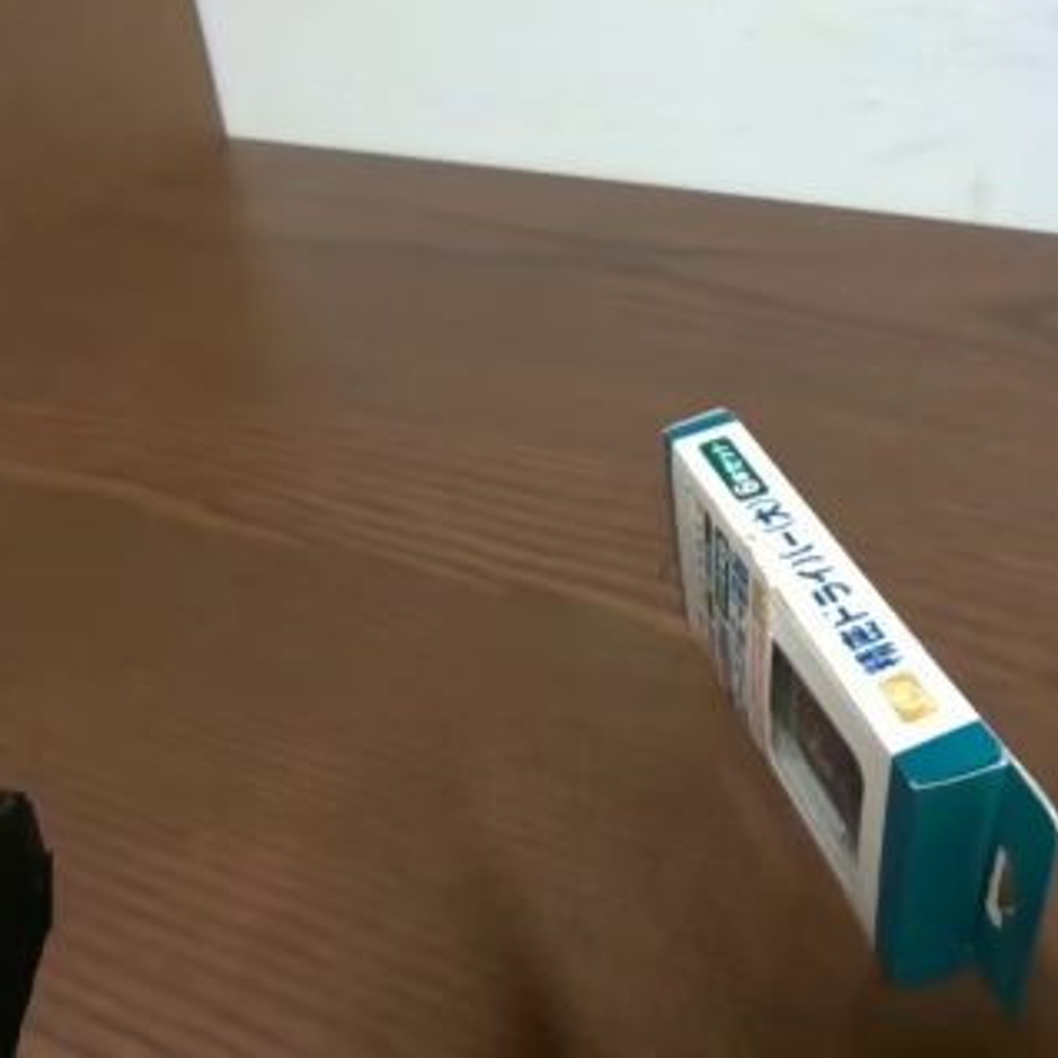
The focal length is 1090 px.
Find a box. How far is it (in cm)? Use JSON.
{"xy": [853, 680], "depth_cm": 22.6}
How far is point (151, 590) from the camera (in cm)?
36.4
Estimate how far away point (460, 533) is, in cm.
38.7
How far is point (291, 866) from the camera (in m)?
0.278
